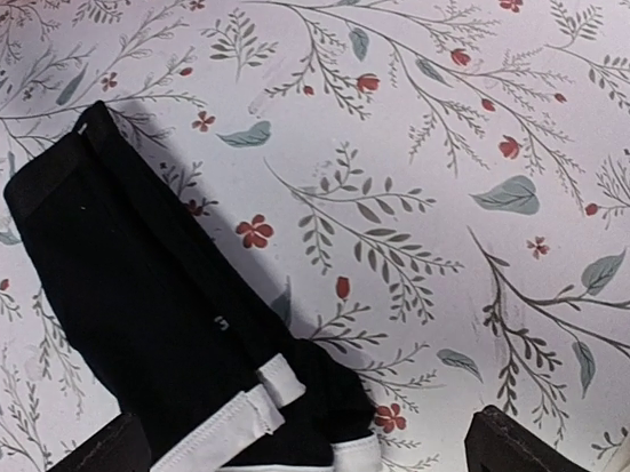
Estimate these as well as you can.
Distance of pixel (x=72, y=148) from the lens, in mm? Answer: 177
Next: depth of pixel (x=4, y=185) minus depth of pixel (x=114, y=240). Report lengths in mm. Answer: 48
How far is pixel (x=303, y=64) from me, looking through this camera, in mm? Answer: 193
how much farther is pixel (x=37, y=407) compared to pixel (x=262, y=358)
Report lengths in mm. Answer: 30
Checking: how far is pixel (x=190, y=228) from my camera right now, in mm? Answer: 168
